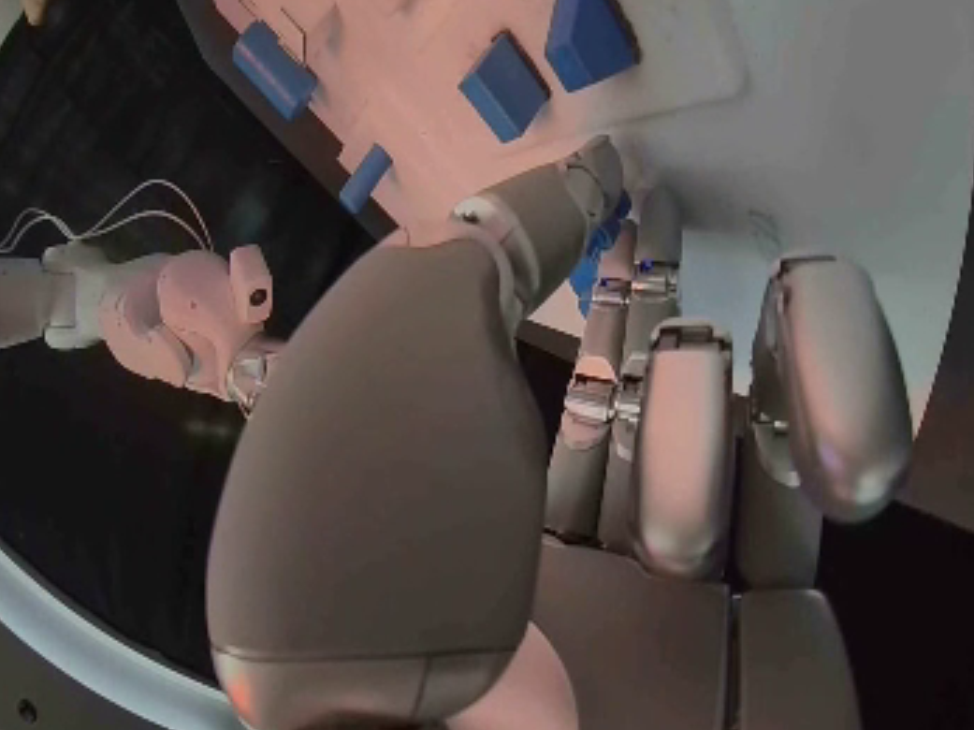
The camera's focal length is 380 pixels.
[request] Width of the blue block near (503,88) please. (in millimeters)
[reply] Somewhere near 20mm.
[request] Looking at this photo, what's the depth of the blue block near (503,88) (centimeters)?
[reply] Roughly 10.6cm.
